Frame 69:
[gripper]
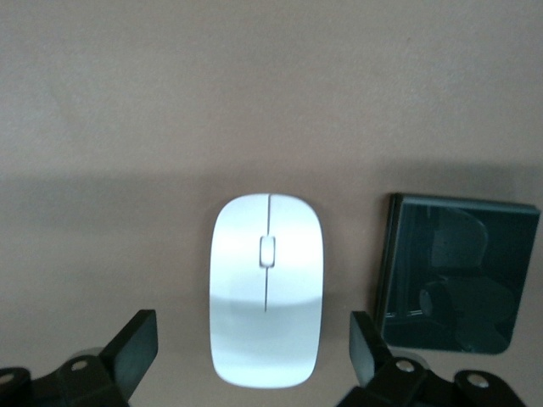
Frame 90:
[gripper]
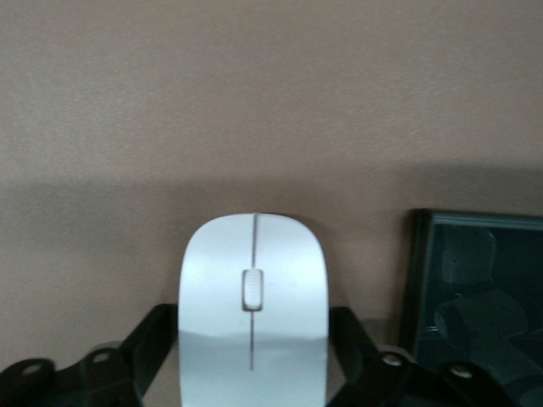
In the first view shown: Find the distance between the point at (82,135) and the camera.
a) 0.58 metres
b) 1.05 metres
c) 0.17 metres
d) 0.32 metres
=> c
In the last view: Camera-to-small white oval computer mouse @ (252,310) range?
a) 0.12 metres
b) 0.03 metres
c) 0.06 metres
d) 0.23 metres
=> a
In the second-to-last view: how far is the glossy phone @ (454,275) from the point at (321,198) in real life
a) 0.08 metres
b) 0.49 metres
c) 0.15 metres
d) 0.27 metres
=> a
